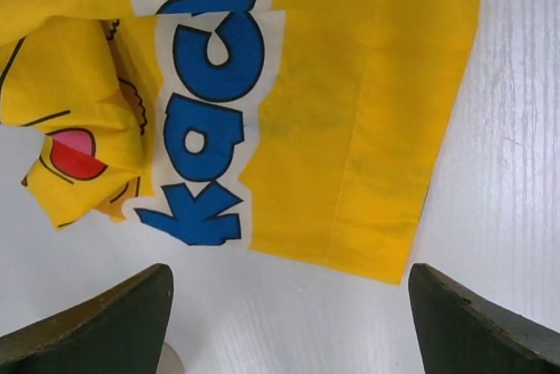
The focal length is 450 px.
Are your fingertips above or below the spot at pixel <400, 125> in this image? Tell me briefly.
The fingertips appear below the spot at pixel <400, 125> in the image.

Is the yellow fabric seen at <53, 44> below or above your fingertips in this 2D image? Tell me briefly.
In the 2D image, the yellow fabric seen at <53, 44> is above the fingertips.

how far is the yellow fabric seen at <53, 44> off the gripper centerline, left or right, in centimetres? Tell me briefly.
It comes to 10.7 cm to the left.

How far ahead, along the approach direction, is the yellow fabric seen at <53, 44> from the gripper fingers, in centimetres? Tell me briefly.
Still 10.5 cm.

